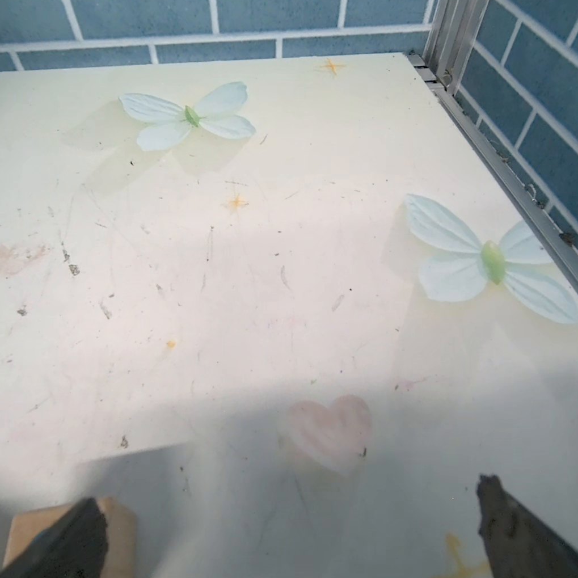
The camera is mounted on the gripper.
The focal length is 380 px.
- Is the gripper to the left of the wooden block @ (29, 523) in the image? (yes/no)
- No.
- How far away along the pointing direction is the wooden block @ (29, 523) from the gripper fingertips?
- The wooden block @ (29, 523) is 12 mm ahead.
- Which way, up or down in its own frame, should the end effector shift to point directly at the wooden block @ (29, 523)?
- It's down.
